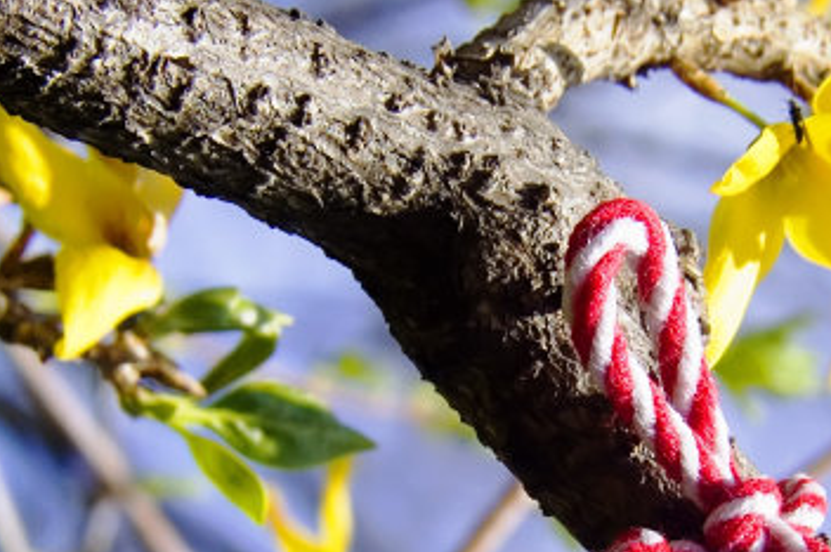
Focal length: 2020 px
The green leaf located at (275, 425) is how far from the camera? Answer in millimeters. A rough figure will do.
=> 227 millimetres.
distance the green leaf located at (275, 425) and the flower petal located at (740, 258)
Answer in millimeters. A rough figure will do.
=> 60 millimetres.
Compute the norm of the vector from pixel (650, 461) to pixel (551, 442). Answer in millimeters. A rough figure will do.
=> 10 millimetres.
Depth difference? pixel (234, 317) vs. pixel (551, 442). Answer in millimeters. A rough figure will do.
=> 41 millimetres.
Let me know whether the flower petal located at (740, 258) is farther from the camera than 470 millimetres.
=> No.
